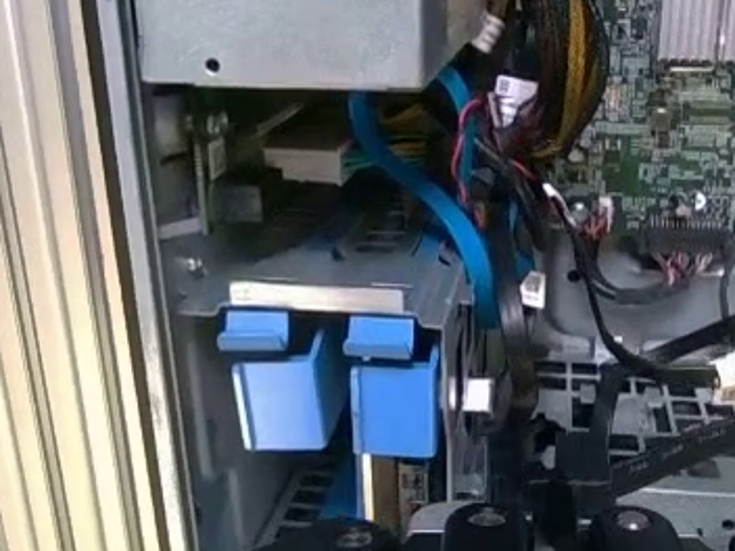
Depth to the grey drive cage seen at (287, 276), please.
21.2 cm
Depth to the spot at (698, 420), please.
30.8 cm
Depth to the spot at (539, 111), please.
24.7 cm
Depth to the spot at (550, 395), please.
32.7 cm
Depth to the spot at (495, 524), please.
11.1 cm
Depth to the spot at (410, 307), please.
20.6 cm
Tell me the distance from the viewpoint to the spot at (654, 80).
29.3 cm
